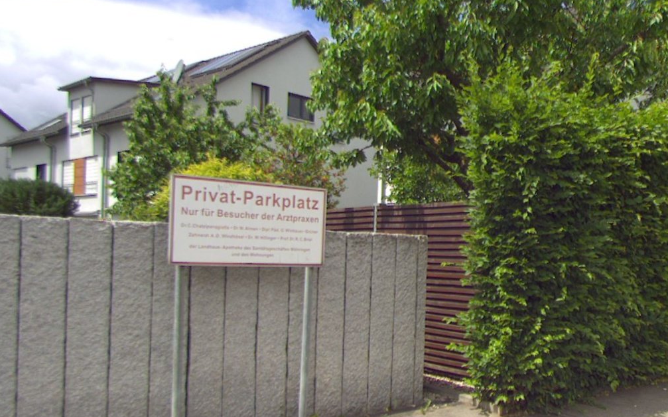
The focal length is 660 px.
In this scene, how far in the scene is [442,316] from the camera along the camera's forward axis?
7.05 meters

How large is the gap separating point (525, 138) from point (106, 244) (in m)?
3.33

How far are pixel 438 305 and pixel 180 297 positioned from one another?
3249 millimetres

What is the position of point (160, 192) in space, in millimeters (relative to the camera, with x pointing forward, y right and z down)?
(14015, -3424, -276)

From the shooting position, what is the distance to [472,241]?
236 inches

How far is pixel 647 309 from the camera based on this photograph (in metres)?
6.36

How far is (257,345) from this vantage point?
522 cm

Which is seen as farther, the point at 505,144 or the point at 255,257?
the point at 505,144

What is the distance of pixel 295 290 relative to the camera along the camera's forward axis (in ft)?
17.7

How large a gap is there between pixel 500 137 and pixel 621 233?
5.83 ft

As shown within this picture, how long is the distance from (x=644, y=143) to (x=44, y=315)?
5377 millimetres

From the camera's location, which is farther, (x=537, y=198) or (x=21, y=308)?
(x=537, y=198)

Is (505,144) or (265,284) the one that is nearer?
(265,284)

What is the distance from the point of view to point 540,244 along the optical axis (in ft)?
18.3

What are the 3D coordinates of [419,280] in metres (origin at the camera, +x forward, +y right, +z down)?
(6.06, 0.80, 0.64)

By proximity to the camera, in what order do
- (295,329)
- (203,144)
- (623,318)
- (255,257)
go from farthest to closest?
(203,144)
(623,318)
(295,329)
(255,257)

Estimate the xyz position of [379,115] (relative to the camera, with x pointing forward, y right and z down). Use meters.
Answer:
(7.25, 0.52, -0.97)

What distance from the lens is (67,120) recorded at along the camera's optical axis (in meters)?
34.1

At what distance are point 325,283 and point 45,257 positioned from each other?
80.4 inches

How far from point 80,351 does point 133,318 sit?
38cm

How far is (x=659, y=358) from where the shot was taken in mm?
6751

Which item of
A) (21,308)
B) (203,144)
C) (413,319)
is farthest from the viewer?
(203,144)

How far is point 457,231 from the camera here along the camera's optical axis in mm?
6912
